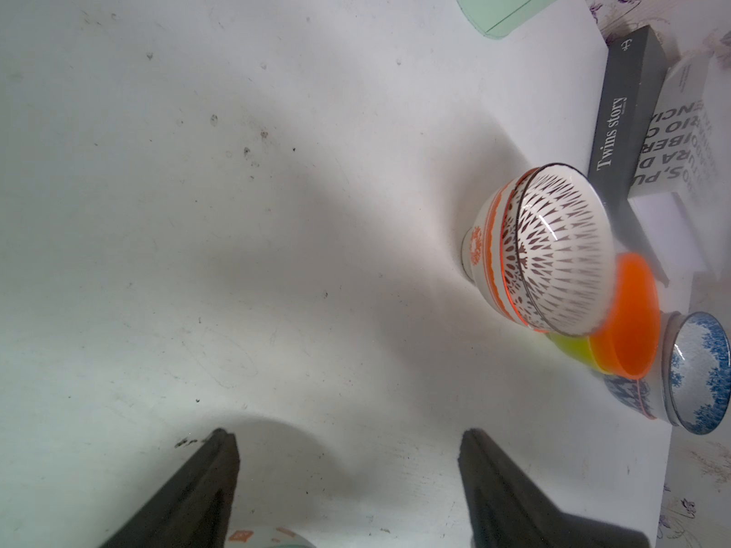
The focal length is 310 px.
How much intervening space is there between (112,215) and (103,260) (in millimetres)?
20

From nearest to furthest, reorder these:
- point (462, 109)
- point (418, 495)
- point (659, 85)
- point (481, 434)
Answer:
point (481, 434) → point (418, 495) → point (462, 109) → point (659, 85)

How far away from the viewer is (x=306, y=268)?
193mm

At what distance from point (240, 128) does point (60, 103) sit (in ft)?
0.25

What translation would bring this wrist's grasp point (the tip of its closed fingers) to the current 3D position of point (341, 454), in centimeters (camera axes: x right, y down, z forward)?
(-1.2, 6.4, 11.2)

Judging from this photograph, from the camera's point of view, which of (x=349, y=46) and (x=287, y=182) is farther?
(x=349, y=46)

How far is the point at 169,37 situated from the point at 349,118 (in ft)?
0.35

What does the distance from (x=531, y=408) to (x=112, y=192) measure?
39.0cm

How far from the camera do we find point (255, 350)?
0.18 meters

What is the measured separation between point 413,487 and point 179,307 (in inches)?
8.30

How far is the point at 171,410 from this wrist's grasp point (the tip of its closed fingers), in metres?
0.11

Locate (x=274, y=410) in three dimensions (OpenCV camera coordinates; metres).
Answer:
(-0.055, 0.077, 0.183)

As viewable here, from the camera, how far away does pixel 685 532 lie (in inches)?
23.29

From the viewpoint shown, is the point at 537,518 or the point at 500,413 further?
the point at 500,413

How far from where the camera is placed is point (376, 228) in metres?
0.22

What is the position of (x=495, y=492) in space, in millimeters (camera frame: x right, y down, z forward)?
(32, 50, 78)

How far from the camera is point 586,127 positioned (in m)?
0.40

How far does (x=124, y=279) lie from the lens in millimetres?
143

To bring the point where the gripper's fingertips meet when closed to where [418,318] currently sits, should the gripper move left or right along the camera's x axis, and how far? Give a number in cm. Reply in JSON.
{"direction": "right", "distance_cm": 4.5}

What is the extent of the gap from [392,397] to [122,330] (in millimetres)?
173

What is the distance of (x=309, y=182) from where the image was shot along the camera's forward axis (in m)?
0.19

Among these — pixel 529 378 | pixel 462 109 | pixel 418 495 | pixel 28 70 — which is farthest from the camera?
pixel 529 378

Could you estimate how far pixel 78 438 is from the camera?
134 mm

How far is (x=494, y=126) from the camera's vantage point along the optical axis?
29.5 centimetres

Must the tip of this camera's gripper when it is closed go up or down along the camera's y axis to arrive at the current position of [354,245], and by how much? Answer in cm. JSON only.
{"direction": "up", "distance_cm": 6.7}

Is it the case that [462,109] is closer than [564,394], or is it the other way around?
[462,109]

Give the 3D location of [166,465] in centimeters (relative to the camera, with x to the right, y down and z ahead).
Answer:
(-10.1, 9.1, 15.3)
